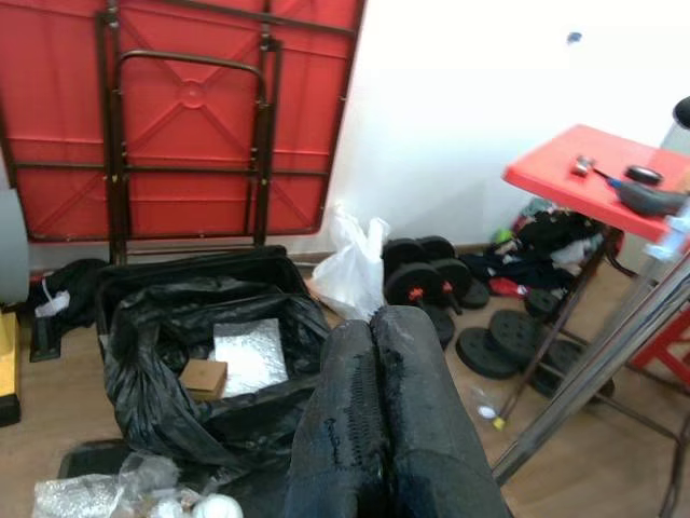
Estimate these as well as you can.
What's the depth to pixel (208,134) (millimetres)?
1090
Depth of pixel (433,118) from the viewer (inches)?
55.0
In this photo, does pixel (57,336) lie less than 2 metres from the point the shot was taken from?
yes
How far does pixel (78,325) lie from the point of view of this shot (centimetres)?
112.8
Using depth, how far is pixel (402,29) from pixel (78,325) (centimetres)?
117.3
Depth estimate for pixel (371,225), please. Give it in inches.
53.5
